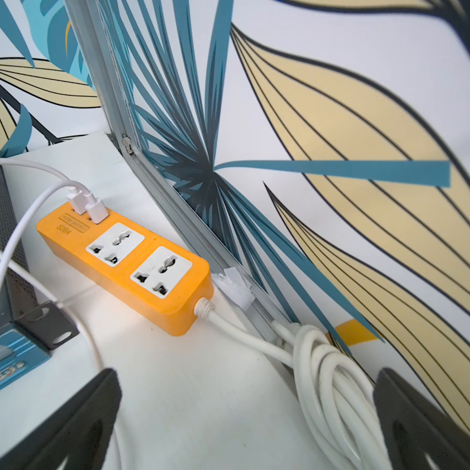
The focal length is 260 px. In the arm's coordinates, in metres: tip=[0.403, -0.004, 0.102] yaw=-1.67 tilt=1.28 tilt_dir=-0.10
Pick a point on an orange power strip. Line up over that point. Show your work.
Orange power strip: at (124, 264)
Spot straight below the gripper: (247, 443)
Gap right in the picture ~ -0.096 m
Gap up in the picture ~ 0.097 m
Picture right, in the arm's axes = (cos(yaw), sin(yaw)) = (cos(-1.67), sin(-1.67)) = (-0.099, -0.995)
Picture up, in the arm's axes = (-sin(yaw), cos(yaw)) = (0.995, -0.099)
Move = gap right * picture right + gap up * picture up = -0.096 * (-0.099, -0.995) + 0.097 * (0.995, -0.099) = (0.106, 0.086) m
Goal = tip + move = (0.403, -0.004) + (0.106, 0.086) = (0.509, 0.082) m
Length of the move = sqrt(0.106**2 + 0.086**2) = 0.136 m
Lined up already (within 0.02 m)? 0.136 >= 0.02, so no
